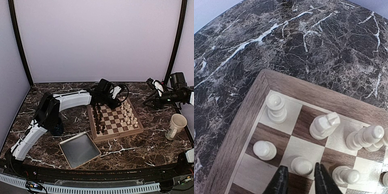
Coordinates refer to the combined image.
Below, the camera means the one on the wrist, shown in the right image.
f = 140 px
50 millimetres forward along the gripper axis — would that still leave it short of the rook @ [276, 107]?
No.

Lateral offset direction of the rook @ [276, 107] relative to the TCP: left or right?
Left.

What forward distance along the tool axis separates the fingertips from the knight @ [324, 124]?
Around 8 millimetres.

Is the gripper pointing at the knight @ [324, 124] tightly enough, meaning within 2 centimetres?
No.

